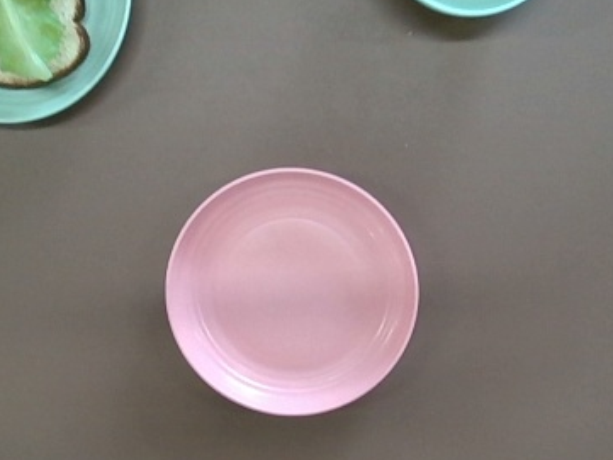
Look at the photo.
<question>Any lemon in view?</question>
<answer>No</answer>
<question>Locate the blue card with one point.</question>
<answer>Not in this picture</answer>
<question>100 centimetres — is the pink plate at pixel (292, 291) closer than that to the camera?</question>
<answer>Yes</answer>
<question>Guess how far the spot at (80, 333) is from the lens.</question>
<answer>54.4 centimetres</answer>
